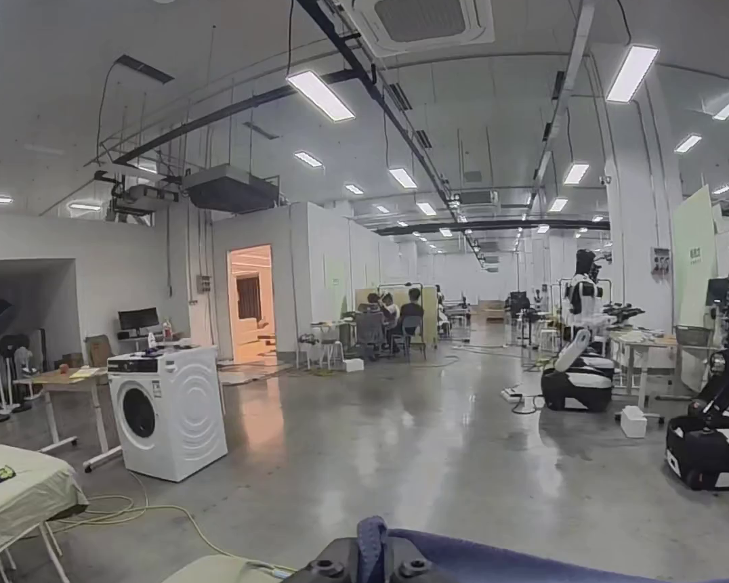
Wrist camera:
Estimate the real-world distance between the surface at (106, 339) and the surface at (292, 496).
5.78 m
Can you tell how far the surface at (292, 496) is from the camera?
1.98 m
Along the viewing direction, how far away is the surface at (270, 399)?
4.48 m
I'm checking: the surface at (616, 123) further than 3 m from the camera?
yes
